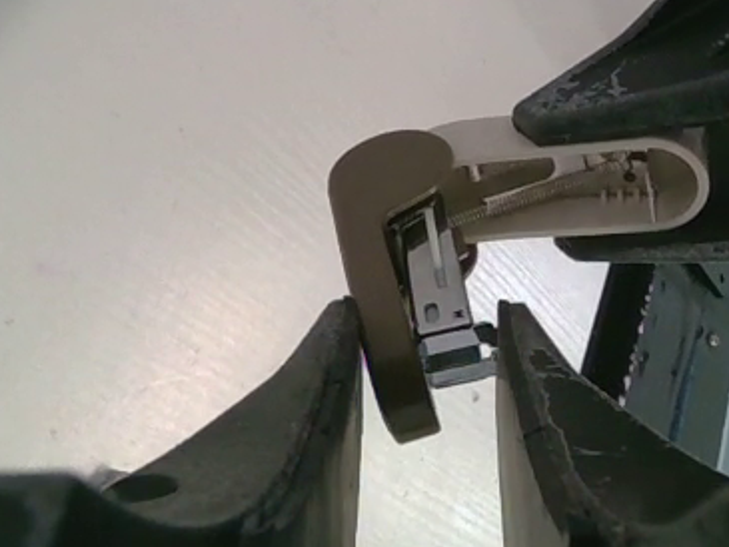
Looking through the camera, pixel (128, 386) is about 10.4 inches away.
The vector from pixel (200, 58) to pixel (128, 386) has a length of 4.2 inches.
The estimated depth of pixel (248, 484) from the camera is 3.0 inches.
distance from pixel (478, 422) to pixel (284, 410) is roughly 11.4 inches
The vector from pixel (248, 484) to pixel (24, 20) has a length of 8.3 inches.
